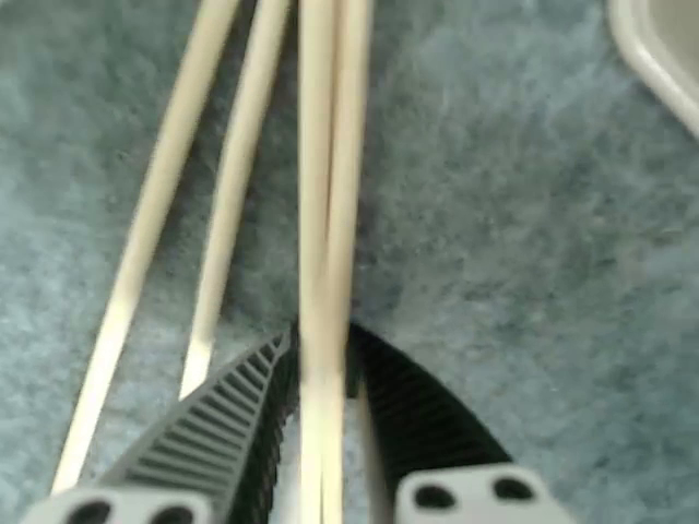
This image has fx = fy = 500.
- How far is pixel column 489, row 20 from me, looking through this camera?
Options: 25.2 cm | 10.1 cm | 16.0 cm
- 10.1 cm
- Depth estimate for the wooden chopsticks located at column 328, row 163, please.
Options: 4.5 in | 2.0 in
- 4.5 in
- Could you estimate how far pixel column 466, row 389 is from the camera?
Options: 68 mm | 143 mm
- 143 mm
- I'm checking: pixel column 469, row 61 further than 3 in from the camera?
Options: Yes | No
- Yes
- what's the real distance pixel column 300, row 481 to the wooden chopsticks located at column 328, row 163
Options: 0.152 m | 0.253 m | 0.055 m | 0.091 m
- 0.091 m
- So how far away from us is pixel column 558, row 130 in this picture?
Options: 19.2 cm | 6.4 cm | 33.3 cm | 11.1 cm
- 11.1 cm
